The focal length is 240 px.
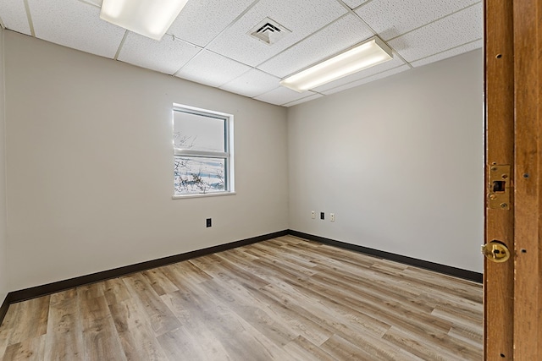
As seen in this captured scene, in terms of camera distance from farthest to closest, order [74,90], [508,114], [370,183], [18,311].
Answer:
[370,183], [74,90], [18,311], [508,114]

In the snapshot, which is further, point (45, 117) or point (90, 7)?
point (45, 117)

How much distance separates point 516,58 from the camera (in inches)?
19.5

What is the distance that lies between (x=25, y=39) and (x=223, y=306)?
2934mm

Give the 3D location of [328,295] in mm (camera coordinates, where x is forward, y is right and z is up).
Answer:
(2219, 526, -1060)

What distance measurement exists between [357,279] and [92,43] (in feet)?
11.5

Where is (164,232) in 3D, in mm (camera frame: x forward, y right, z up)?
(2975, -1311, -648)

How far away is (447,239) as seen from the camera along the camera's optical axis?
2.65 metres

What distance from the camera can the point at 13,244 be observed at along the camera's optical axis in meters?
2.09

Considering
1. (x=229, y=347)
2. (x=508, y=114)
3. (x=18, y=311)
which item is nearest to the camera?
(x=508, y=114)

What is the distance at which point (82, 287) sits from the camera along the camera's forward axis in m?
2.38

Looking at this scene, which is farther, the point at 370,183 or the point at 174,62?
the point at 370,183

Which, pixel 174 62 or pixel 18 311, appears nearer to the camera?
pixel 18 311

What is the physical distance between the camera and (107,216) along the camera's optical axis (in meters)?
2.57

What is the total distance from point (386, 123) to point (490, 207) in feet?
9.39

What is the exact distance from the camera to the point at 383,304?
2039 millimetres

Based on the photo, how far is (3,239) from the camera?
200 cm

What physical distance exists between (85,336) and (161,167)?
5.86 ft

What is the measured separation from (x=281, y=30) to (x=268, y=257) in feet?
8.60

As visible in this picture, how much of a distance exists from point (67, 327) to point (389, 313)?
7.98ft

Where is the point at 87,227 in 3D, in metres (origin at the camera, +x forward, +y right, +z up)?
(2.45, -1.87, -0.48)

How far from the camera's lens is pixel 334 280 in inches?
99.4

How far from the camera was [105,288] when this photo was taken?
7.70 ft
